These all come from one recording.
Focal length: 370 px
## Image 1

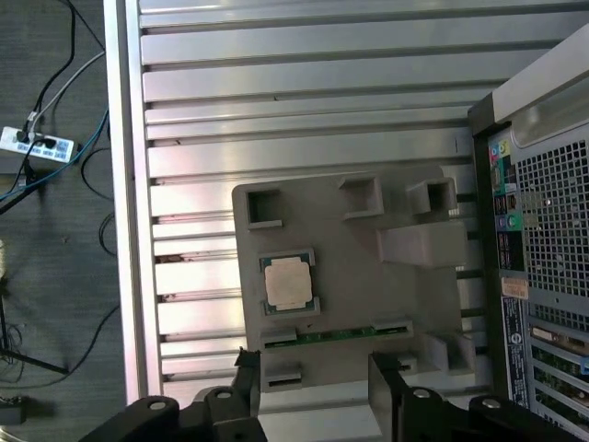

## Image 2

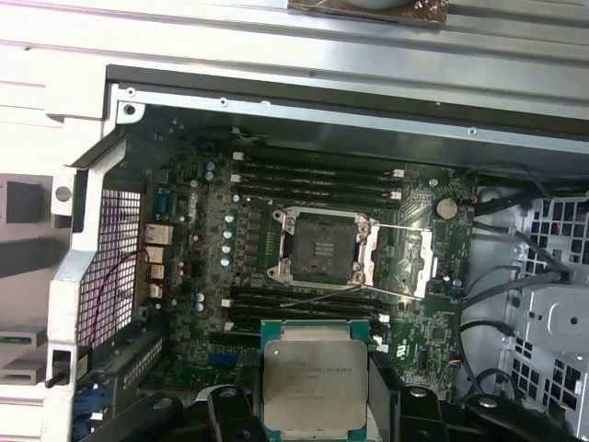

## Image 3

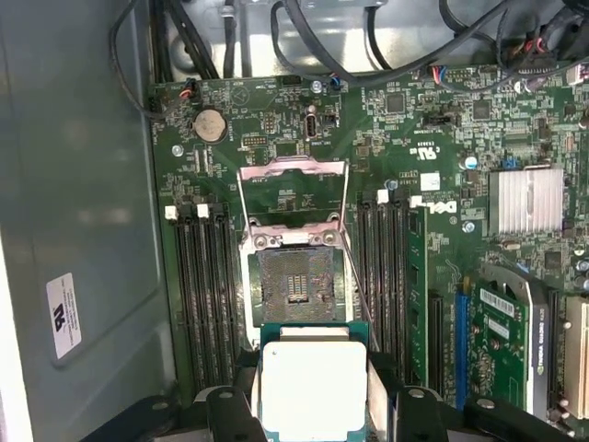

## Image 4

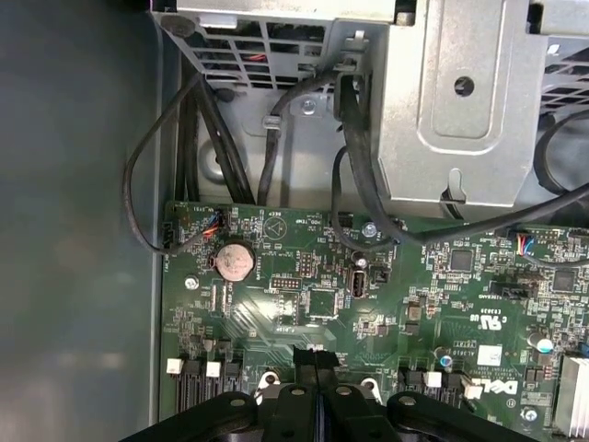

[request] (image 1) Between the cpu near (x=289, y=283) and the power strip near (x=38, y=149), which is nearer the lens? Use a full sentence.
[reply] Checking the power strip near (x=38, y=149) against the cpu near (x=289, y=283), the one with less depth is the cpu.
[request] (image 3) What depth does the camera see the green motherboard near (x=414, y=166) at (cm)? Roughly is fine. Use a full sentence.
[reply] Measured from the camera, the green motherboard near (x=414, y=166) is 25 cm away.
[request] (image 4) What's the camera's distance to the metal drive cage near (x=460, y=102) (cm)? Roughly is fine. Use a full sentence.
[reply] The camera sees the metal drive cage near (x=460, y=102) at a depth of 11 cm.
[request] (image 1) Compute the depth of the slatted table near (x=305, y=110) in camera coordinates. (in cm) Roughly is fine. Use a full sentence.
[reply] Along the camera's viewing axis, the slatted table near (x=305, y=110) is 38 cm out.
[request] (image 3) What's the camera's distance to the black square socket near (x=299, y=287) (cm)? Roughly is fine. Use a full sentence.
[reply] The black square socket near (x=299, y=287) sits 25 cm from the camera.
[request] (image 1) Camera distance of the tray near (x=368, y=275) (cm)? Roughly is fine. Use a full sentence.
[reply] Measured from the camera, the tray near (x=368, y=275) is 37 cm away.
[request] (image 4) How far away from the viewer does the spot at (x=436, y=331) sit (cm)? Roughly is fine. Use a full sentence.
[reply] The spot at (x=436, y=331) sits 20 cm from the camera.
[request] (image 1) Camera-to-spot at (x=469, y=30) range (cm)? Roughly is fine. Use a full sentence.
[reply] The distance between the lens and the spot at (x=469, y=30) is 39 cm.
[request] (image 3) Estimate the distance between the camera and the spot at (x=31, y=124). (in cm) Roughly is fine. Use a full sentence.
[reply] The spot at (x=31, y=124) has a depth from the camera of 12 cm.
